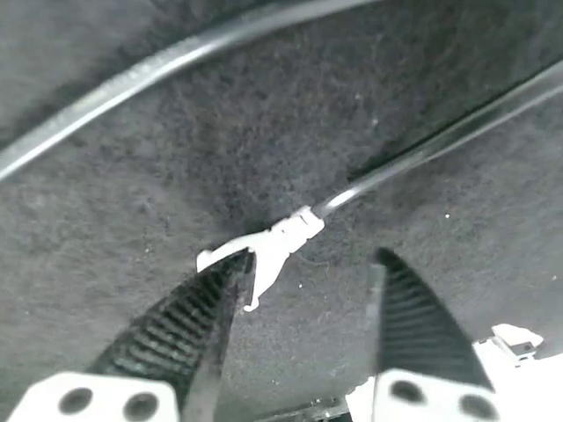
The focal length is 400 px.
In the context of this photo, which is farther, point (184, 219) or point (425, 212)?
point (425, 212)

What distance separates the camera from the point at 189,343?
0.091 metres

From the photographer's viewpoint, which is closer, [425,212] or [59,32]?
[59,32]

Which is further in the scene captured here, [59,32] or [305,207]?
[305,207]

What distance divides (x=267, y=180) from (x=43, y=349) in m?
0.105

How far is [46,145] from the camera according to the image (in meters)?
0.082

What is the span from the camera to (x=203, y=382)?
0.295 feet

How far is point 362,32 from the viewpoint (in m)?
0.080

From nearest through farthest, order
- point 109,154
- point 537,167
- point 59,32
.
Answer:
1. point 59,32
2. point 109,154
3. point 537,167

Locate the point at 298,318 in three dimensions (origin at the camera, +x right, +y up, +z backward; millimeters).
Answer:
(3, -47, -174)

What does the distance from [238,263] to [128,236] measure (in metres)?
0.032

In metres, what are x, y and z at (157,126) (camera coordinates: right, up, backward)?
(-0.028, 0.018, -0.085)

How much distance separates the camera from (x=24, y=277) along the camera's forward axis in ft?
0.361

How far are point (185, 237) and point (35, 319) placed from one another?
0.192ft

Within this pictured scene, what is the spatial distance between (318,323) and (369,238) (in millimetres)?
63

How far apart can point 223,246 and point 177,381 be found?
4.7 centimetres

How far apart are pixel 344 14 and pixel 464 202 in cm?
8.4

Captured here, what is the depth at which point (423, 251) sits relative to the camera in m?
0.155

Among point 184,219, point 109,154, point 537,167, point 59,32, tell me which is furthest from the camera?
point 537,167

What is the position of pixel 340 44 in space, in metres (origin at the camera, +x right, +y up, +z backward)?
(0.010, 0.034, -0.081)

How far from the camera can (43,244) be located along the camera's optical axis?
103 millimetres

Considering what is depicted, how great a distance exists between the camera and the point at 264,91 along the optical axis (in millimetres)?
84

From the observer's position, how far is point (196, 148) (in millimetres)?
91
